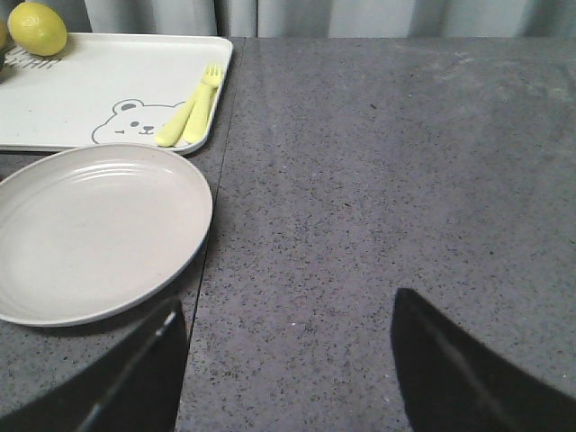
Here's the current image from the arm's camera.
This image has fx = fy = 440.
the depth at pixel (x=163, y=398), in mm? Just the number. 93
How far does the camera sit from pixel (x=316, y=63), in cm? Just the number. 60.4
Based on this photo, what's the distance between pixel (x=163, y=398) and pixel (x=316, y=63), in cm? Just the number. 56.6
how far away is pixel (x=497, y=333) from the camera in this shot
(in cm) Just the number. 31.7
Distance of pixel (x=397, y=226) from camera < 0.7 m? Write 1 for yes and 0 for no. 1
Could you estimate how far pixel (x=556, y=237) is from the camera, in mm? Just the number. 382
